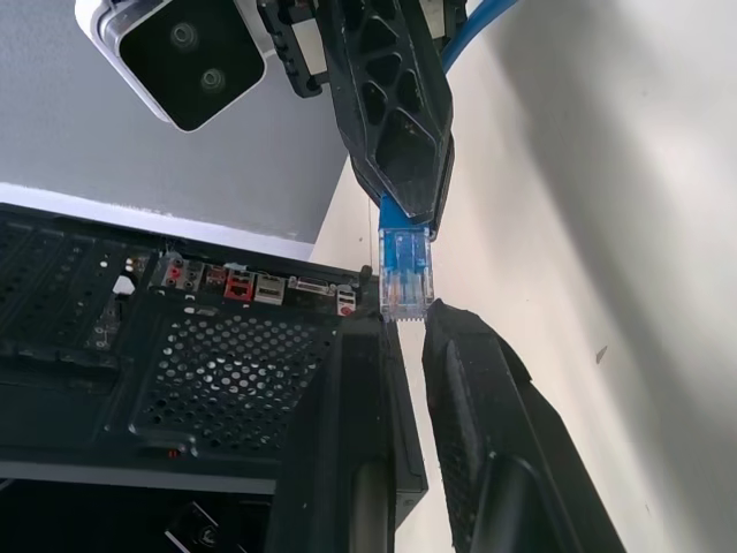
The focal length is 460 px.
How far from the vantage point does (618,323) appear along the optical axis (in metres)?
0.147

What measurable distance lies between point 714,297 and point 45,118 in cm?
83.7

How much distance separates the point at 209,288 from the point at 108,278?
6.2 centimetres

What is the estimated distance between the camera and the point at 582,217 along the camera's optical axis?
0.565 feet

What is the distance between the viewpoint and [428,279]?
97 mm

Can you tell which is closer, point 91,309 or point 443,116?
point 443,116

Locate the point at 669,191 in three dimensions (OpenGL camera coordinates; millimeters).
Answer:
(92, 27, -138)

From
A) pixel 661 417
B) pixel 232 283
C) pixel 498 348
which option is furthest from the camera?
pixel 232 283

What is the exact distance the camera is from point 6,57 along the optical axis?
23.81 inches

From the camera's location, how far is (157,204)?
0.842 m

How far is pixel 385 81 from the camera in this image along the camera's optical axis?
10.0cm

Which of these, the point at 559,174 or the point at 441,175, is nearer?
the point at 441,175

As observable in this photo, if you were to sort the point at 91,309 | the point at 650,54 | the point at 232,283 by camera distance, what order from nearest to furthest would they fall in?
the point at 650,54 → the point at 91,309 → the point at 232,283

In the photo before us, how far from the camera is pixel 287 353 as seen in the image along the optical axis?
28.6 cm

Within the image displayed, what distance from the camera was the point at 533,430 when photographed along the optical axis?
0.206ft

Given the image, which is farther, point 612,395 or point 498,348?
point 612,395

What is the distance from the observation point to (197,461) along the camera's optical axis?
221 mm

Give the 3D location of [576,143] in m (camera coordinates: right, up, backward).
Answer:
(0.084, 0.055, -0.183)

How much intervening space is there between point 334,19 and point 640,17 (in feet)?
0.409

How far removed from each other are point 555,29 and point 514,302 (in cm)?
13.0

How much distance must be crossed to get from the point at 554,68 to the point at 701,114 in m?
0.088

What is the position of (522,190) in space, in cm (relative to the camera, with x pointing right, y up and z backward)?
(7.2, 4.1, -21.3)

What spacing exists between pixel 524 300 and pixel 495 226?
4.9 cm
